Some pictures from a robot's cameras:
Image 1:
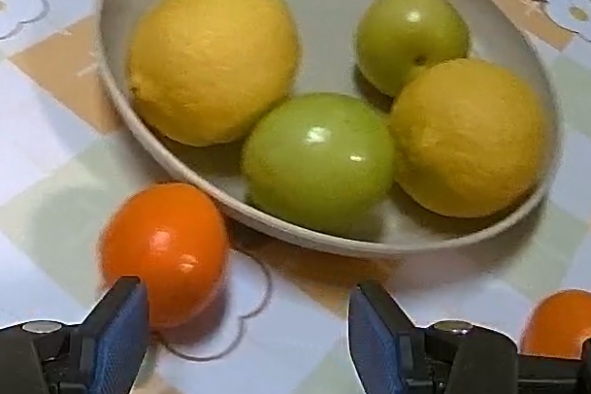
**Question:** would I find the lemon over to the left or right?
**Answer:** Right

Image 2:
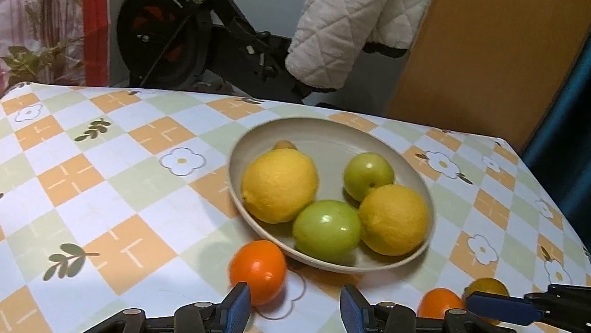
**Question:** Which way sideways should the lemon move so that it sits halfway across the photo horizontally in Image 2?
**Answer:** Left

